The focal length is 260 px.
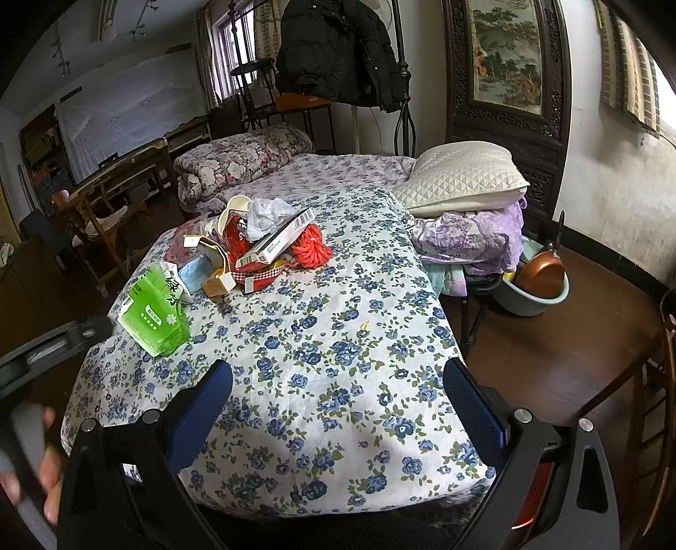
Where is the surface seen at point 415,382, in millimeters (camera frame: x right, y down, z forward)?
(60, 74, 192)

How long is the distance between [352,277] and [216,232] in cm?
19.3

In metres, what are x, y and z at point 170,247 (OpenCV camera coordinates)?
(-0.222, -0.053, 0.286)

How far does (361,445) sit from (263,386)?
0.312ft

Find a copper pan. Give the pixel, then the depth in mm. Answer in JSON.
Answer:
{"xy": [541, 273], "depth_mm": 672}

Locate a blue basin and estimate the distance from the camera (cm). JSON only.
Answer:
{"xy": [528, 303], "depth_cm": 70.4}

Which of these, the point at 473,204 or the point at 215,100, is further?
the point at 215,100

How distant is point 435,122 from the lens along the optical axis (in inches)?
43.59

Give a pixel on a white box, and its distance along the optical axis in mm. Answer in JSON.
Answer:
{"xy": [281, 239], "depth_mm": 265}

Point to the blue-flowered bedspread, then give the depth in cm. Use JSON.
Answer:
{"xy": [338, 338], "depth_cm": 23.4}

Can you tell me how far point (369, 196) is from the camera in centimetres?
45.4

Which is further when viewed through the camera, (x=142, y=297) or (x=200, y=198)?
(x=200, y=198)

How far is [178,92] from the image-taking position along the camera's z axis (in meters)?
2.06

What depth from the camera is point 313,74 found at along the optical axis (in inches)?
30.23

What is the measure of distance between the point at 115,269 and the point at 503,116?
2.30 m

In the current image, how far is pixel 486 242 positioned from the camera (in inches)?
17.76

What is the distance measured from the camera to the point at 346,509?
0.424 ft

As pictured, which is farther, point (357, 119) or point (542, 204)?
point (357, 119)

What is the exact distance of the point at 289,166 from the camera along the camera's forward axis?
138.8cm

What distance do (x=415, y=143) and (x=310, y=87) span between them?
0.70 m

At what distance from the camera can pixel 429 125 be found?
44.98 inches
